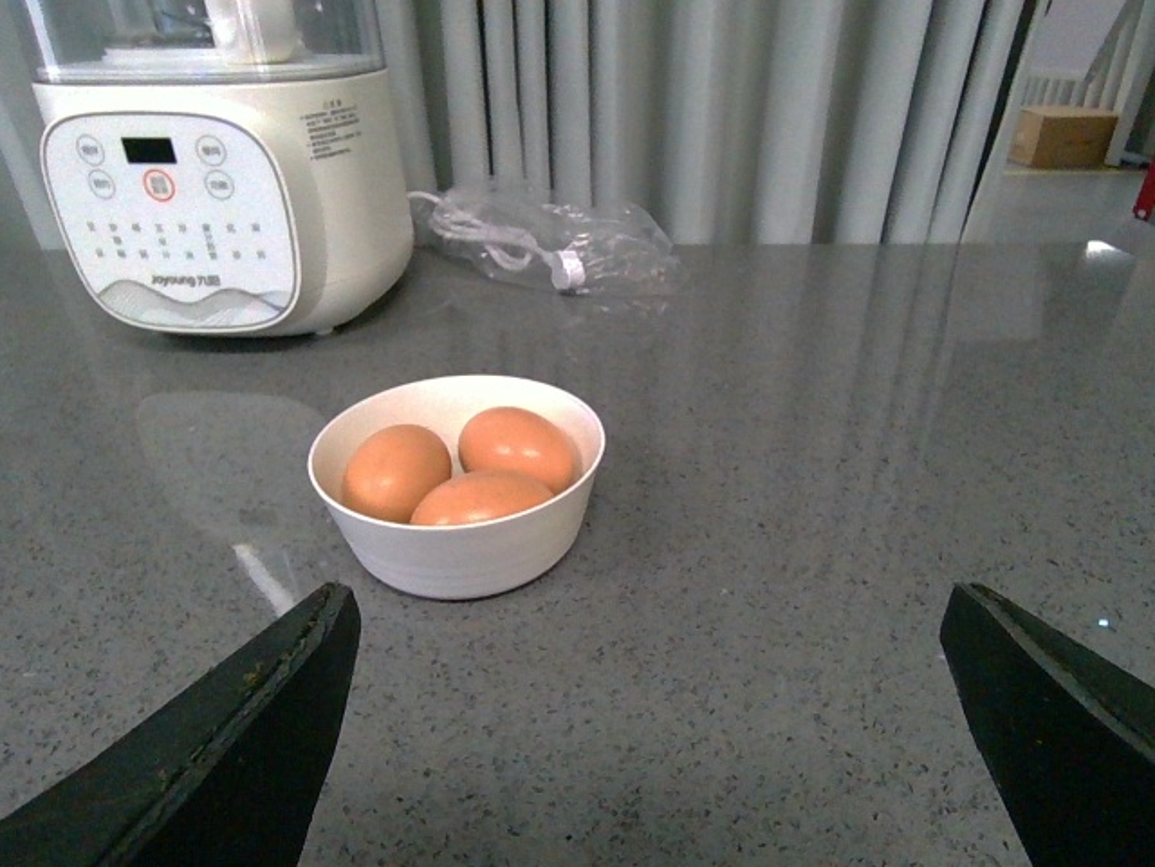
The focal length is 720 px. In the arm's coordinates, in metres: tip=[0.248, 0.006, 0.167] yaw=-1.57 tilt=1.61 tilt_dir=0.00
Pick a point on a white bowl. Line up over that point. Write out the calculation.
White bowl: at (488, 559)
Going straight down, the gripper lands: below the picture
Error right in the picture ≈ -0.043 m
Error up in the picture ≈ 0.129 m
Picture right, in the arm's axes = (cos(yaw), sin(yaw)) = (cos(-1.57), sin(-1.57)) = (0.001, -1.000)
Picture up, in the arm's axes = (-sin(yaw), cos(yaw)) = (1.000, 0.001)
Move = error right × picture right + error up × picture up = -0.043 × (0.001, -1.000) + 0.129 × (1.000, 0.001) = (0.129, 0.043) m
Target = tip + move = (0.248, 0.006) + (0.129, 0.043) = (0.377, 0.049) m
Distance to move = √(0.129² + 0.043²) = 0.136 m
Lined up to begin with (within 0.02 m)? 0.136 ≥ 0.02, so no
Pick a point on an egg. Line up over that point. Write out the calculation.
Egg: at (502, 438)
Going straight down, the gripper lands: below the picture
Error right in the picture ≈ -0.043 m
Error up in the picture ≈ 0.195 m
Picture right, in the arm's axes = (cos(yaw), sin(yaw)) = (cos(-1.57), sin(-1.57)) = (0.001, -1.000)
Picture up, in the arm's axes = (-sin(yaw), cos(yaw)) = (1.000, 0.001)
Move = error right × picture right + error up × picture up = -0.043 × (0.001, -1.000) + 0.195 × (1.000, 0.001) = (0.195, 0.043) m
Target = tip + move = (0.248, 0.006) + (0.195, 0.043) = (0.443, 0.049) m
Distance to move = √(0.195² + 0.043²) = 0.200 m
Lined up to begin with (within 0.02 m)? 0.200 ≥ 0.02, so no
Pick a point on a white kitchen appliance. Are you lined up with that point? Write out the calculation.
White kitchen appliance: at (222, 158)
Going straight down, the gripper lands: below the picture
Error right in the picture ≈ -0.212 m
Error up in the picture ≈ 0.358 m
Picture right, in the arm's axes = (cos(yaw), sin(yaw)) = (cos(-1.57), sin(-1.57)) = (0.001, -1.000)
Picture up, in the arm's axes = (-sin(yaw), cos(yaw)) = (1.000, 0.001)
Move = error right × picture right + error up × picture up = -0.212 × (0.001, -1.000) + 0.358 × (1.000, 0.001) = (0.358, 0.212) m
Target = tip + move = (0.248, 0.006) + (0.358, 0.212) = (0.606, 0.218) m
Distance to move = √(0.358² + 0.212²) = 0.416 m
Lined up (within 0.02 m)? 0.416 ≥ 0.02, so no
